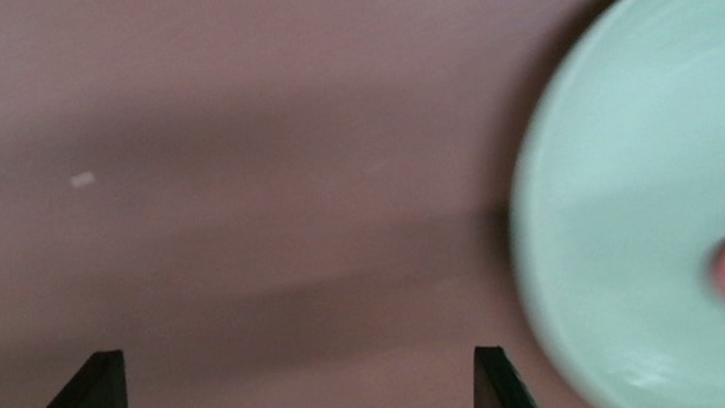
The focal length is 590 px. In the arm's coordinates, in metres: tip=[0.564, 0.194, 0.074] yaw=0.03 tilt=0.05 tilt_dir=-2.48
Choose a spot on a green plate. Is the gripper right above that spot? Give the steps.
Green plate: pixel (675, 137)
Where the gripper would land: (318, 262)
Offset right in the image ≈ 0.139 m
Offset up in the image ≈ 0.052 m
Image right, in the arm's axes = (cos(yaw), sin(yaw)) = (cos(0.03), sin(0.03)) = (1.000, 0.030)
Image up, in the arm's axes = (-sin(yaw), cos(yaw)) = (-0.030, 1.000)
Move = offset right × image right + offset up × image up = 0.139 × (1.000, 0.030) + 0.052 × (-0.030, 1.000) = (0.137, 0.056) m
New position = tip + move = (0.564, 0.194) + (0.137, 0.056) = (0.701, 0.250) m
Distance to move = √(0.137² + 0.056²) = 0.148 m
Lined up (within 0.02 m)? 0.148 ≥ 0.02, so no
